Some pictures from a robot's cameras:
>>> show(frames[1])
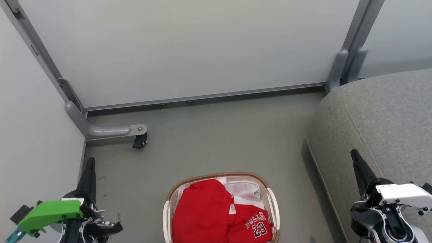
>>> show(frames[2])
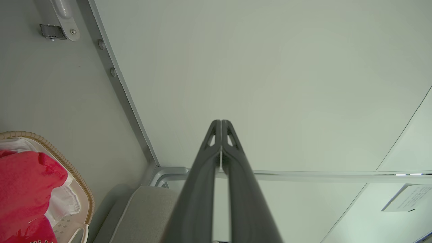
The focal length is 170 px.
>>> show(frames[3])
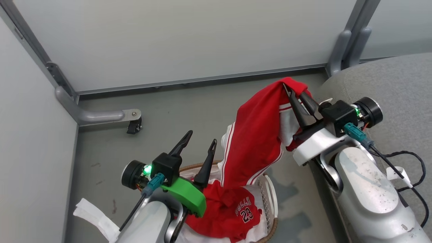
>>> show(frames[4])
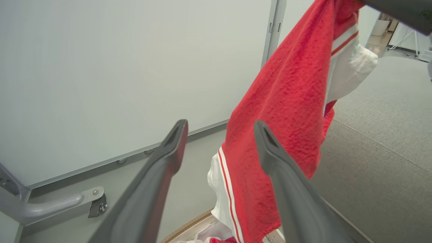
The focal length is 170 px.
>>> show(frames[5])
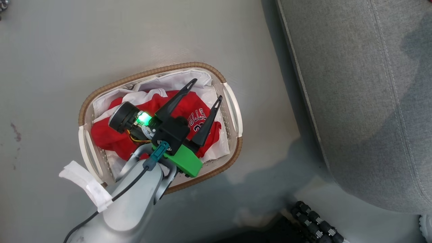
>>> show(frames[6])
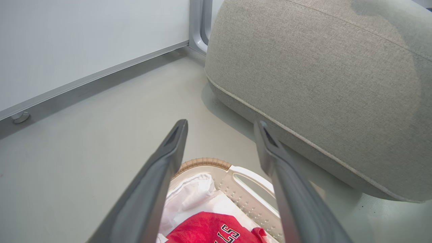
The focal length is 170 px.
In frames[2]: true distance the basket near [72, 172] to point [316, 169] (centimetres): 95
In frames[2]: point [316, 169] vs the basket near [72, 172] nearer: basket near [72, 172]
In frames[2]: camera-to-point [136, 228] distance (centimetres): 53
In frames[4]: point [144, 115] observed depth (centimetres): 58
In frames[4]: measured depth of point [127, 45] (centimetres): 45
